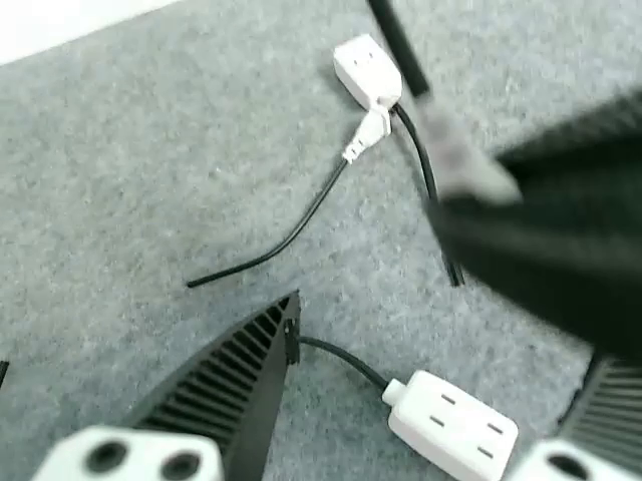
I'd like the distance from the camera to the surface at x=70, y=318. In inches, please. 10.5
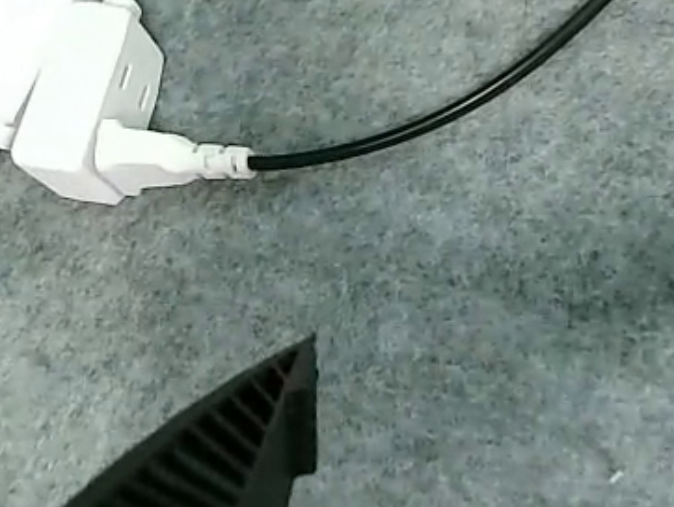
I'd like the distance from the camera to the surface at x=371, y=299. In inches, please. 7.7
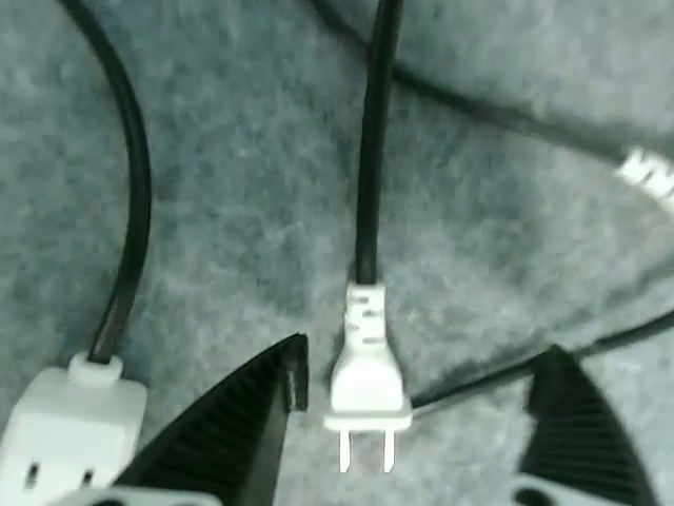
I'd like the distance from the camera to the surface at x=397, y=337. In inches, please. 5.3
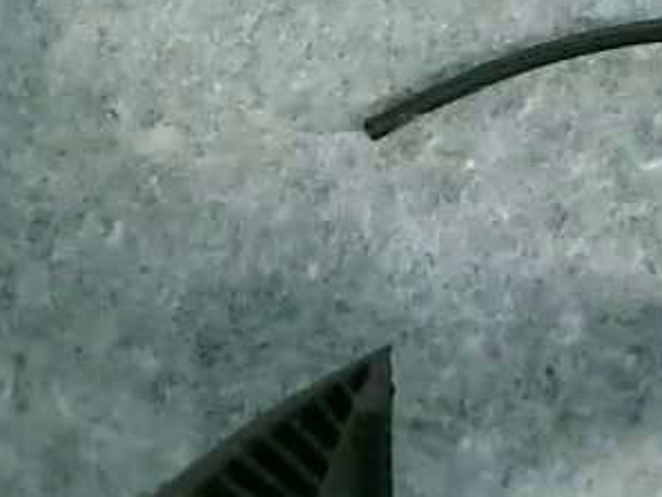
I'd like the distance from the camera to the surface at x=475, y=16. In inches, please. 6.0
